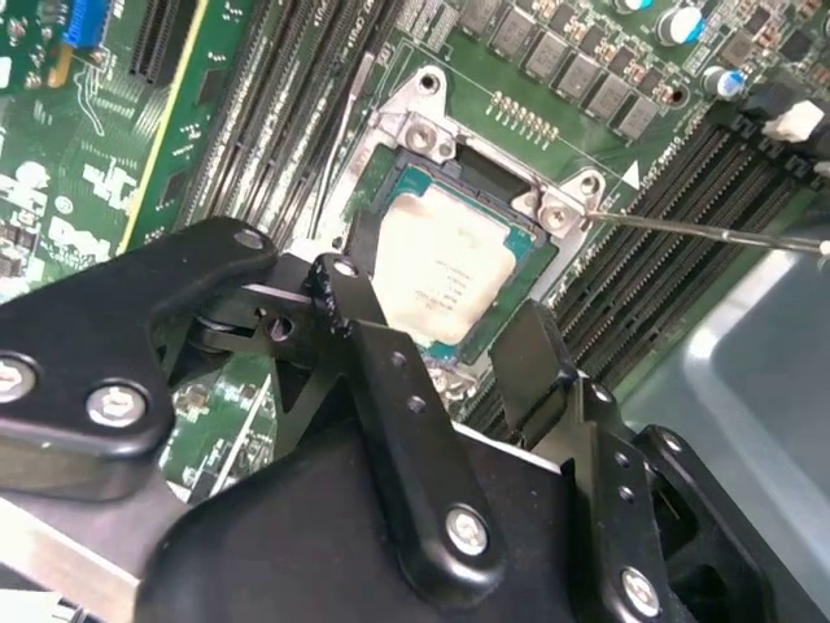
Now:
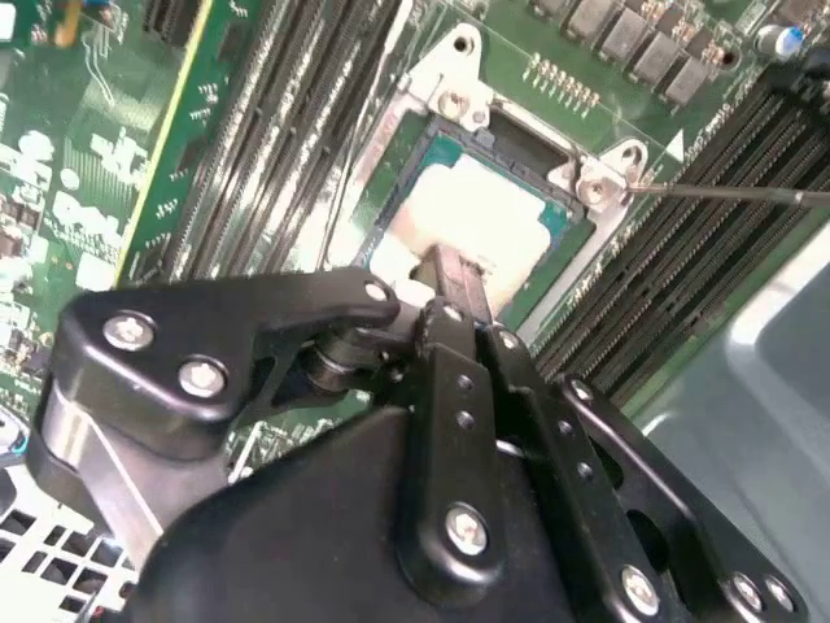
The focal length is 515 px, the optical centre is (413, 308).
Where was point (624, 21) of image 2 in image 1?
[577, 64]
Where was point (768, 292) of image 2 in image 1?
[724, 308]
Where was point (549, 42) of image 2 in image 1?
[510, 81]
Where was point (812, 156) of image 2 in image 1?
[757, 185]
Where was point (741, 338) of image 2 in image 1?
[697, 351]
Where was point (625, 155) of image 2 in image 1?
[584, 184]
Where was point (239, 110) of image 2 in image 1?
[221, 143]
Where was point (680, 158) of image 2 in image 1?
[636, 187]
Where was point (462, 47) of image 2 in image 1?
[428, 86]
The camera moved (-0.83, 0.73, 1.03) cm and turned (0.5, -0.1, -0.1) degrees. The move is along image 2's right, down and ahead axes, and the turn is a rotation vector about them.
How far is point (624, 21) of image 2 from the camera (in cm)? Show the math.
Same point in image 1: (577, 64)
Lens distortion: small
Corrected for the turn = (577, 64) rotated by (-0.5, 0.1, 0.1) degrees = (578, 70)
Shift in y = 70 - 21 = 49 px
Pixels from centre = 70 - 308 = -238 px
Depth = (focal length * move down - pixels from centre * move ahead) / shift = (515 * 0.73 - (-238) * 1.03) / 49 = (375.95 - (-245.14)) / 49 = 621.09 / 49 = 12.7 cm
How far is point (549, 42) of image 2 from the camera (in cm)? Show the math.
Same point in image 1: (510, 81)
Lens distortion: small
Corrected for the turn = (510, 81) rotated by (-0.5, 0.1, 0.1) degrees = (511, 86)
Shift in y = 86 - 42 = 44 px
Pixels from centre = 86 - 308 = -222 px
Depth = (focal length * move down - pixels from centre * move ahead) / shift = (515 * 0.73 - (-222) * 1.03) / 44 = (375.95 - (-228.66)) / 44 = 604.61 / 44 = 13.7 cm
